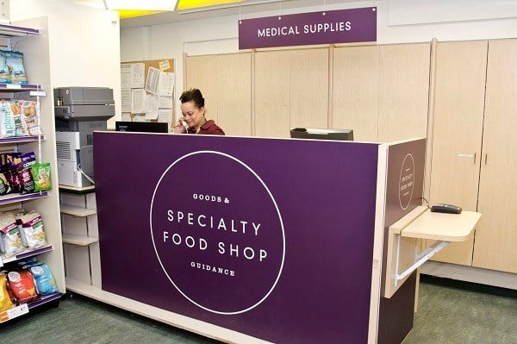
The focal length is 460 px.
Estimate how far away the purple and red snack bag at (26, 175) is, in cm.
335.9
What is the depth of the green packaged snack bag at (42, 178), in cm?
338.5
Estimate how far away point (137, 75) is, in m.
6.168
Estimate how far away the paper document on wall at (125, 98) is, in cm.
623.0
